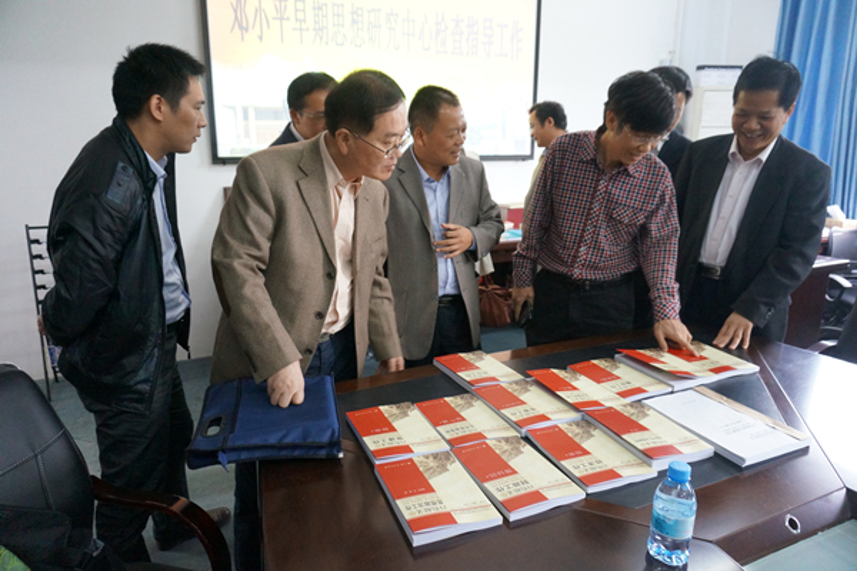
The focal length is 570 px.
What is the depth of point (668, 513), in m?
0.864
